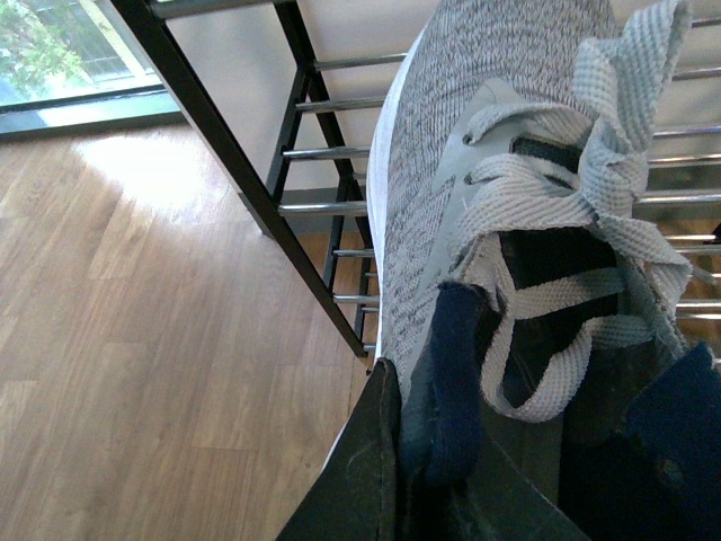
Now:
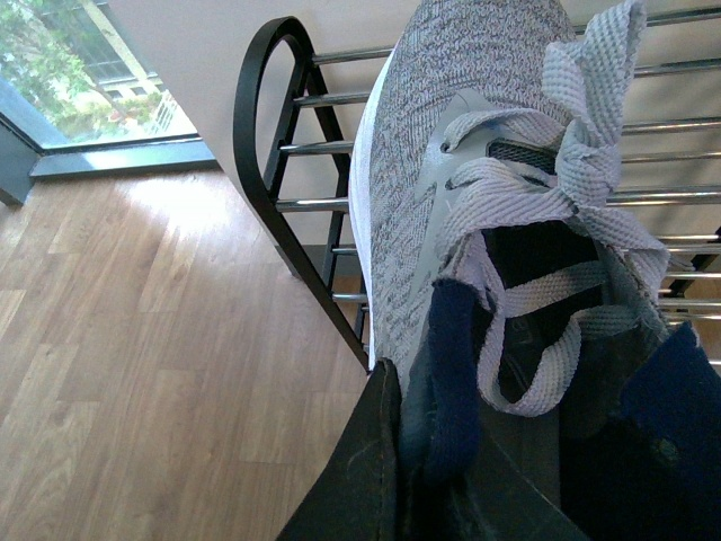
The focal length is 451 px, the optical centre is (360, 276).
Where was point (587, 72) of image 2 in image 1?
moved
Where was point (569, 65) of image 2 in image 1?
moved
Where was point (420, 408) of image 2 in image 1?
on the gripper
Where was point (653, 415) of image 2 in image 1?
on the gripper
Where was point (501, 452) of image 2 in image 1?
on the gripper
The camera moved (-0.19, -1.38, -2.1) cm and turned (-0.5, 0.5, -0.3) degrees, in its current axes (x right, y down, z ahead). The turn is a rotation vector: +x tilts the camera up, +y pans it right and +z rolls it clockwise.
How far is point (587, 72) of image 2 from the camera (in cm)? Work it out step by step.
Match in image 1: it moved, so can't triangulate
Estimated depth: about 8.5 cm
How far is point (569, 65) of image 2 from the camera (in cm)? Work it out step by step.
Match in image 1: it moved, so can't triangulate
Estimated depth: about 8.7 cm
